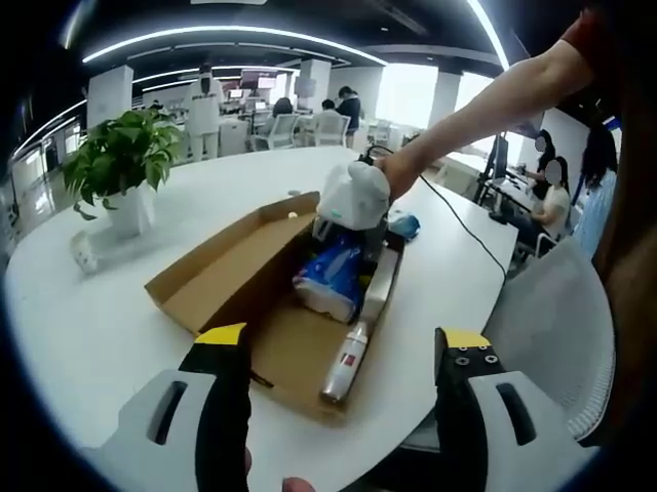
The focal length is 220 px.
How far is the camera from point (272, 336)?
260 mm

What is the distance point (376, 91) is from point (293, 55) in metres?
2.697

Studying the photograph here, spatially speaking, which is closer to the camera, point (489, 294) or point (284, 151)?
point (489, 294)

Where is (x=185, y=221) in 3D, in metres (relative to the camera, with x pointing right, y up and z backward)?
(-0.383, 0.039, -0.447)

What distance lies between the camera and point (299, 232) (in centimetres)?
32.2

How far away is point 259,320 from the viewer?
0.266m

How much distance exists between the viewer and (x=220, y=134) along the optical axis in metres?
2.447

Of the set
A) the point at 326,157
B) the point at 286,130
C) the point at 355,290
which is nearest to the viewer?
the point at 355,290

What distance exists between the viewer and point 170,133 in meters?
0.379

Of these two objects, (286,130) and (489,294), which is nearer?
(489,294)

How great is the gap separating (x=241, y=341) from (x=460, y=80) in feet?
19.244

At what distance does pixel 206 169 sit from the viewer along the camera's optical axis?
0.771m

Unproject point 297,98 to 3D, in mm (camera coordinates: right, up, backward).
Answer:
(-749, 2539, -3355)

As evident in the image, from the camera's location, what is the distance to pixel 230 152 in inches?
105.70

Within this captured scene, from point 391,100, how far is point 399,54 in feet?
4.732

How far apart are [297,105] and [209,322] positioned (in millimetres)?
4211

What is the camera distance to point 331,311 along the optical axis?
0.964ft

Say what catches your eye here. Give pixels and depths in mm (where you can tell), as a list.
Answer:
- shoe box (221,272): 278 mm
- blue tissue pack (331,279): 291 mm
- white bottle (347,361): 221 mm
- white table (103,338)
- potted plant (121,154)
